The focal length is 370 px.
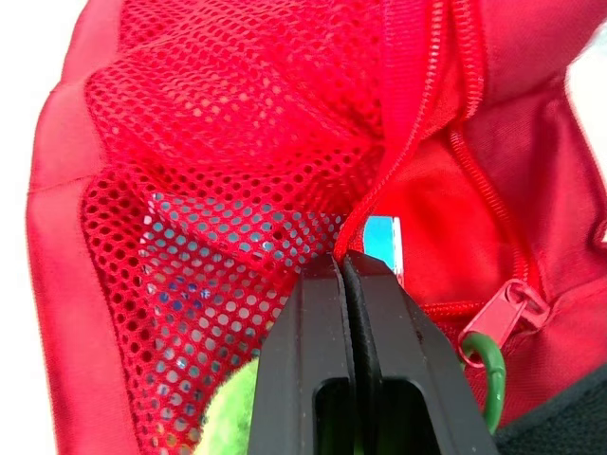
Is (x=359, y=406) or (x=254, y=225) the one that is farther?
(x=254, y=225)

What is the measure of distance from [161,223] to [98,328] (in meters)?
0.030

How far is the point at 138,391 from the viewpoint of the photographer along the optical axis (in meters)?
0.084

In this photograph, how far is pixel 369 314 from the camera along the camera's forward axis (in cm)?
6.7

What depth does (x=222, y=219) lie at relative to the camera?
0.322 ft

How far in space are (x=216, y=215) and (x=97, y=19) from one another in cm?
9.8

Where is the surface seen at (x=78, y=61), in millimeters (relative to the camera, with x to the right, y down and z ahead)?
(-81, -60, 129)

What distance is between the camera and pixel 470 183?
12.8cm

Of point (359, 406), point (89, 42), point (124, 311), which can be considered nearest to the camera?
point (359, 406)

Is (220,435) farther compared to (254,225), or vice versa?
(254,225)

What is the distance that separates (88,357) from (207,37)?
0.317 feet

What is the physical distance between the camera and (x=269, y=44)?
0.106 metres

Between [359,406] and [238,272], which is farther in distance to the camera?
[238,272]

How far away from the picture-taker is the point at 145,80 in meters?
0.109

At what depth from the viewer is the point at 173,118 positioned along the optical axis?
0.103 meters

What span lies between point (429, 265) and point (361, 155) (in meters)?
0.042

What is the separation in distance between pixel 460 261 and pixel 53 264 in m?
0.118

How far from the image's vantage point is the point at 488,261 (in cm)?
12.0

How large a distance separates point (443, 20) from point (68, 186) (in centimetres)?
10.8

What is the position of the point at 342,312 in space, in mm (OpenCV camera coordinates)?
(7, 15, 69)

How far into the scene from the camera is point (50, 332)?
0.303 feet

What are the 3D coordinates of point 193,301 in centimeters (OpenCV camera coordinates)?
(-2.8, 1.8, 9.3)

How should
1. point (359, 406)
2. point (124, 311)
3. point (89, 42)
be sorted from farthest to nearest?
1. point (89, 42)
2. point (124, 311)
3. point (359, 406)
